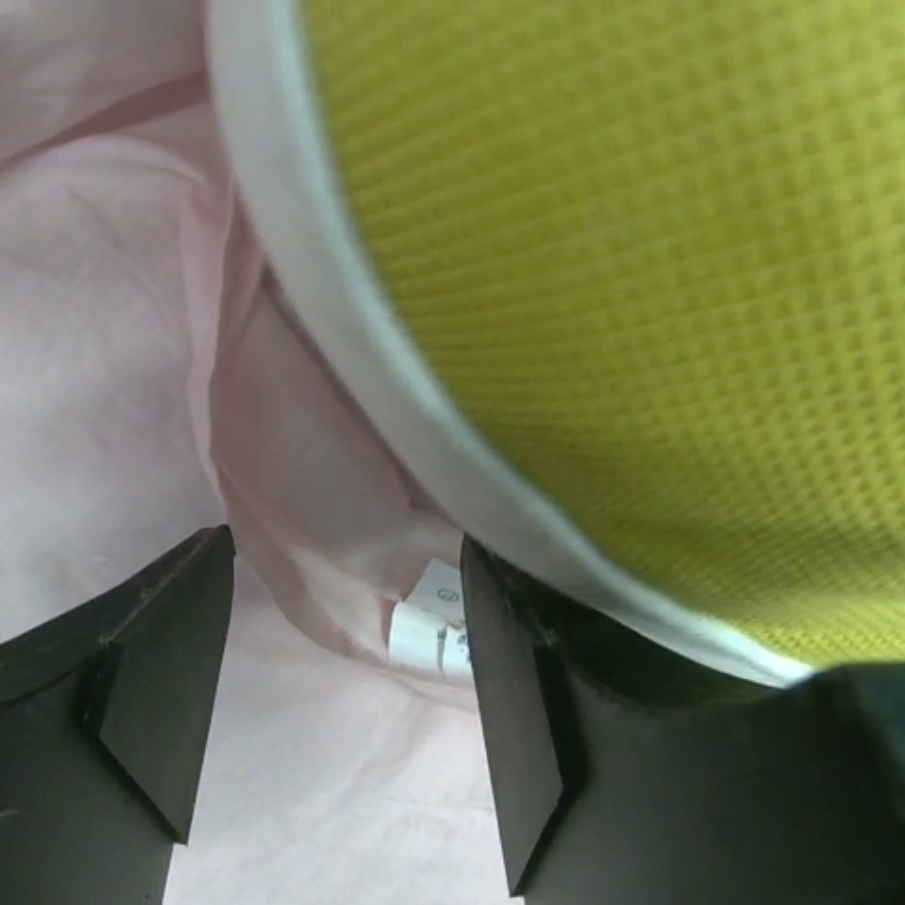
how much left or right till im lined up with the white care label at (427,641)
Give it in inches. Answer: 0.8 in to the right
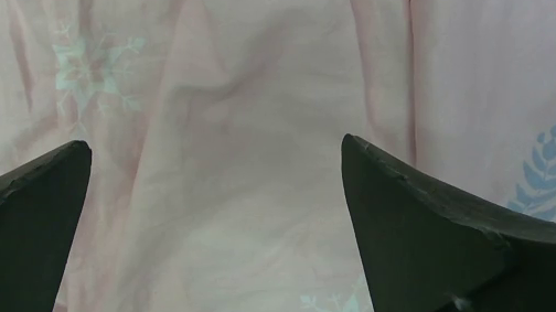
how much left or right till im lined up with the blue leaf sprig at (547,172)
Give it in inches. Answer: 7.0 in to the right
